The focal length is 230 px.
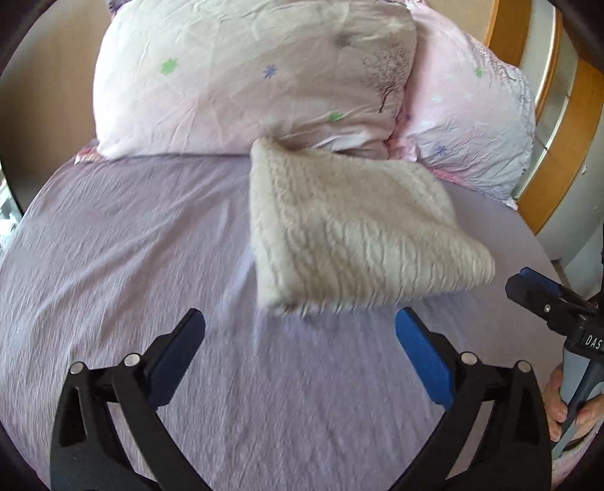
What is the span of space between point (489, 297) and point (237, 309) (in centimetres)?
28.8

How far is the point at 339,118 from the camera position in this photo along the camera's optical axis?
298 millimetres

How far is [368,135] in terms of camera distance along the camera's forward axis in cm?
32.5

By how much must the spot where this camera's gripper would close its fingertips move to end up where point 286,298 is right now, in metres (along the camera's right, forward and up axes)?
(-0.009, 0.012, 0.003)

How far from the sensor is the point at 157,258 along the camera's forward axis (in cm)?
17.5

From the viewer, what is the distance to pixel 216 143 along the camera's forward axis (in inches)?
11.24

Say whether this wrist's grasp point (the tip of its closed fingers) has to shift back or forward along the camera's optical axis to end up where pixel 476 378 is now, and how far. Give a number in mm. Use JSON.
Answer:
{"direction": "back", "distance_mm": 79}

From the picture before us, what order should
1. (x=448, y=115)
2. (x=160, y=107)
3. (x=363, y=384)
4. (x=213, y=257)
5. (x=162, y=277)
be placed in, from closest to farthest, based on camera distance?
(x=363, y=384) < (x=162, y=277) < (x=213, y=257) < (x=160, y=107) < (x=448, y=115)

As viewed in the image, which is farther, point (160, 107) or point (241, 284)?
point (160, 107)

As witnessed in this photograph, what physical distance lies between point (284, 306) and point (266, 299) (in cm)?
1.2

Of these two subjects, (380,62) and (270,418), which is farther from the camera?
(380,62)

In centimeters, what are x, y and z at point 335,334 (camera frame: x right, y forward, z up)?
(2.6, 16.6, -6.6)

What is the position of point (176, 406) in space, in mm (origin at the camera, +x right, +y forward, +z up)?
(-82, 108, -104)

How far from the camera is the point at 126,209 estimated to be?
20.2 cm

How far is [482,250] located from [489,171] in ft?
1.182

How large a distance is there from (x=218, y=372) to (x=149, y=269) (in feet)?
0.341

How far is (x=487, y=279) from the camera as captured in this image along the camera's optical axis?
6.43 inches

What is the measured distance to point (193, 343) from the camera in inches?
3.69

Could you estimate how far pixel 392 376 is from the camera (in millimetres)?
148

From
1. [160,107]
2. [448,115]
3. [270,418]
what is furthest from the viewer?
[448,115]

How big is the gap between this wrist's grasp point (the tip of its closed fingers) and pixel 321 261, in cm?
3.7

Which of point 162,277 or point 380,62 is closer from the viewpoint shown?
point 162,277

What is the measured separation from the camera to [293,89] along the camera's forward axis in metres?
0.253

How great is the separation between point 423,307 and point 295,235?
142 mm

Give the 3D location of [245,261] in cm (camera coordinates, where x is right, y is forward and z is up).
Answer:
(-4.8, 19.4, -1.2)

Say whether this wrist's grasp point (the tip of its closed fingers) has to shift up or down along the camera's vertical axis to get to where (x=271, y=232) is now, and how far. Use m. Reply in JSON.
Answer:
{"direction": "up", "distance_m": 0.045}

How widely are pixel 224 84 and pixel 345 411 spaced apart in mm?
355
